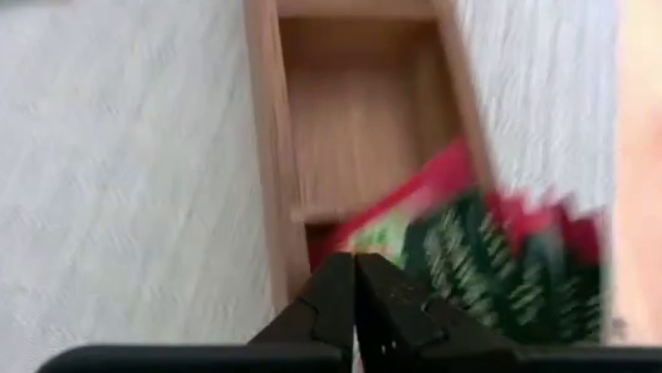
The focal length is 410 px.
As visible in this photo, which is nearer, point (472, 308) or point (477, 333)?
point (477, 333)

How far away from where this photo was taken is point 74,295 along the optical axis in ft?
0.481

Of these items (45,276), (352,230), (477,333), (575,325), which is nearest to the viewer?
(477,333)

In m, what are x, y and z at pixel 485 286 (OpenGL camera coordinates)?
(0.040, -0.026, -0.106)

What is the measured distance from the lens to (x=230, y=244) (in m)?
0.164

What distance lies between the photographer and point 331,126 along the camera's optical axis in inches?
7.04

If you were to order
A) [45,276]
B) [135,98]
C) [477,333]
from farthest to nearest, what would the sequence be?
[135,98], [45,276], [477,333]

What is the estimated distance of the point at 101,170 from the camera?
0.160m

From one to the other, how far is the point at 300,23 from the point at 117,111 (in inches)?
3.38

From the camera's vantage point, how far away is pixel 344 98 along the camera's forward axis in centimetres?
18.4

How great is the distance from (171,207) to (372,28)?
0.356 feet

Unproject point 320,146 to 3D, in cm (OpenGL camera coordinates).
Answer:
(-0.5, 1.7, -17.5)

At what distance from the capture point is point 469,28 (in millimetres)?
221

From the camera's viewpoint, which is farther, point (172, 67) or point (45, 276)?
point (172, 67)

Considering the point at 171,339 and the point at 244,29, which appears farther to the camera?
the point at 244,29

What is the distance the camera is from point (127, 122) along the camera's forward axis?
0.168 metres

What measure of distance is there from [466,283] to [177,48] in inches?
6.14

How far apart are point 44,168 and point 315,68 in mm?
120

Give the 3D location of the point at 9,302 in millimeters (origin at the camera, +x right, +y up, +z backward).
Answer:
(-118, -42, -142)

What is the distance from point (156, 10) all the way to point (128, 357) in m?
0.189

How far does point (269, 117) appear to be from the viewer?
134 mm

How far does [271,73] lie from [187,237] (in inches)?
2.92

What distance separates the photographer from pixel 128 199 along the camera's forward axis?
0.160m
